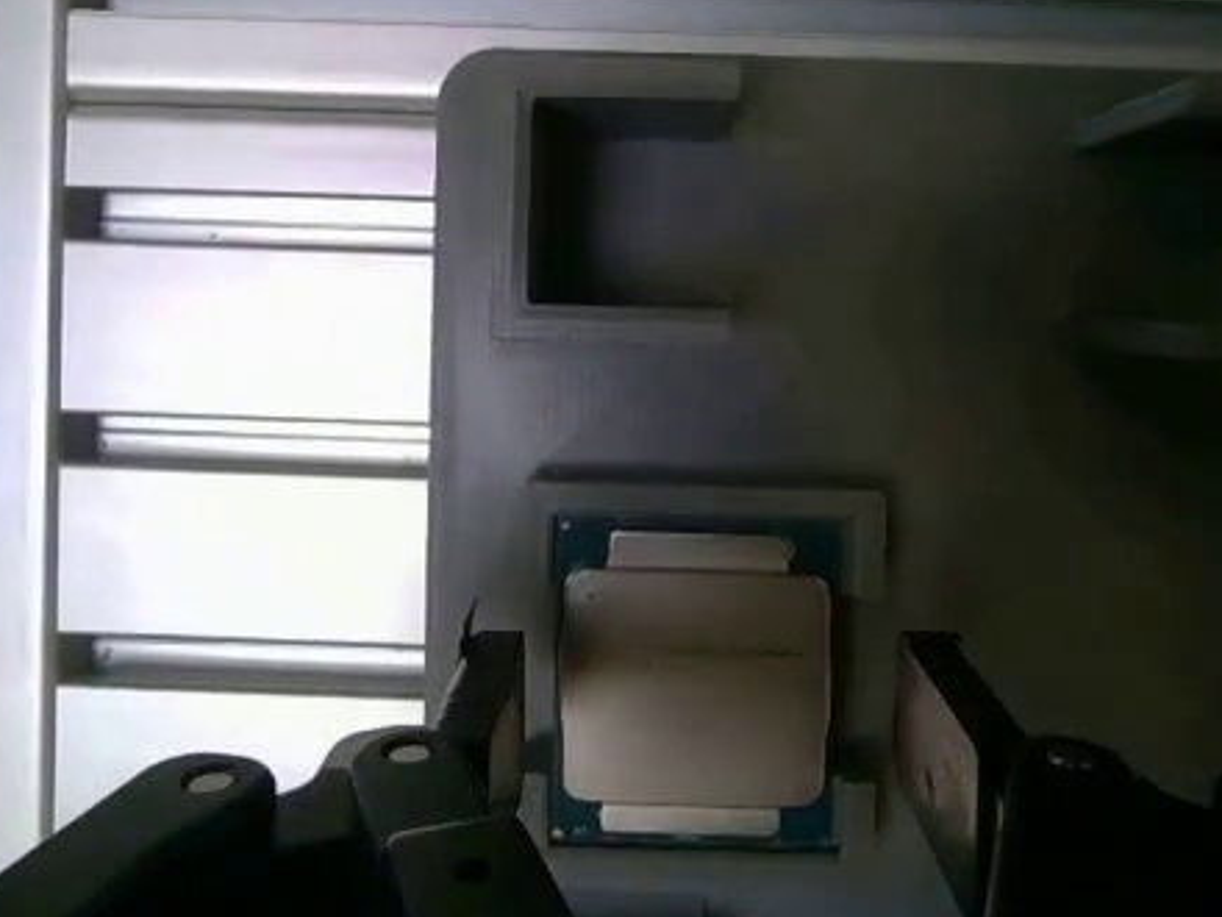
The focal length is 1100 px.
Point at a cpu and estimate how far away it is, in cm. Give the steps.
Location: (695, 679)
Edge pixels: (553, 679), (833, 684)
Size in pixels = √((833 − 553)² + (684 − 679)²) = 280 px
Physical size ≈ 4.4 cm
Distance from the camera = focal length × physical size ÷ size in pixels = 1100 × 4.4 ÷ 280 = 17.3 cm
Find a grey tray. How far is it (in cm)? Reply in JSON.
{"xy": [987, 376], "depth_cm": 18.5}
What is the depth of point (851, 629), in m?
0.185
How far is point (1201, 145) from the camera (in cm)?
17.4
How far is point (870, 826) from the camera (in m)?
0.176
